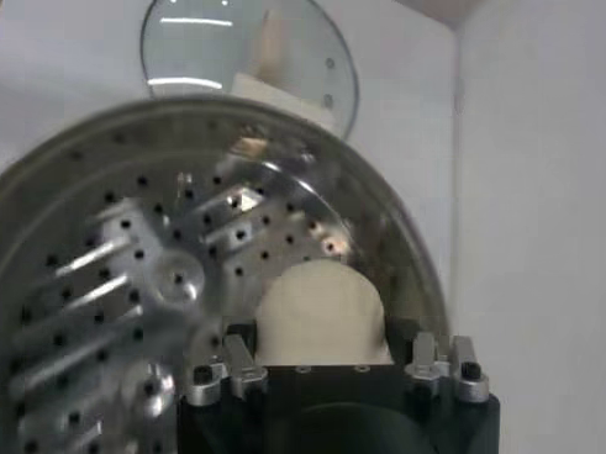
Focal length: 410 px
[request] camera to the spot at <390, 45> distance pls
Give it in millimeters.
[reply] 642
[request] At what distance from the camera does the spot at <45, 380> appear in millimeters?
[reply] 249
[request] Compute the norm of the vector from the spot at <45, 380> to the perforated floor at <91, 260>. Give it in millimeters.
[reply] 78
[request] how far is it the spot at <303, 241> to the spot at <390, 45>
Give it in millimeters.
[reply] 460
